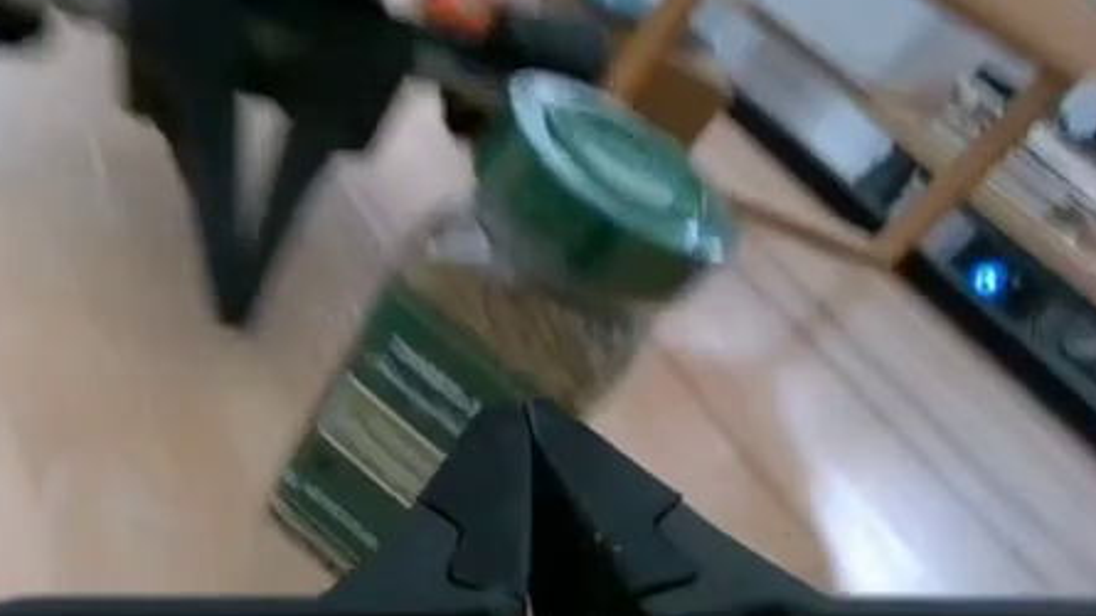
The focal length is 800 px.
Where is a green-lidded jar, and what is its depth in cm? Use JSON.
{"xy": [530, 284], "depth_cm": 12.3}
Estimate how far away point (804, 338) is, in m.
0.39
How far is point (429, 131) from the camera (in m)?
0.36
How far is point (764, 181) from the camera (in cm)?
53.8
